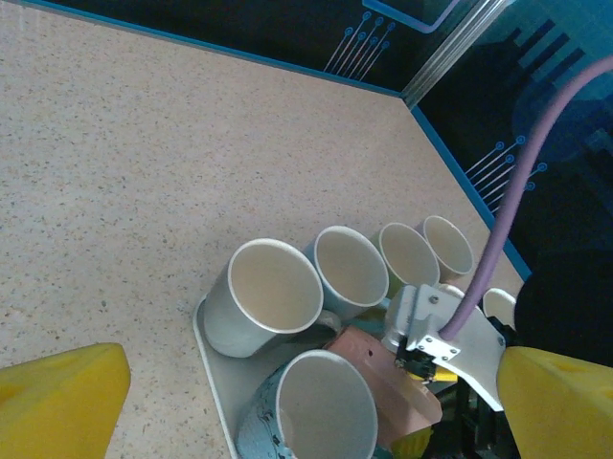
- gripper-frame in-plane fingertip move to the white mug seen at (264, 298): 4.1cm to the left, then 12.7cm down
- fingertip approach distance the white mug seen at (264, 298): 19.1cm
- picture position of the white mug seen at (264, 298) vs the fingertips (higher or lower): higher
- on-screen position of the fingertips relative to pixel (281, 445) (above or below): above
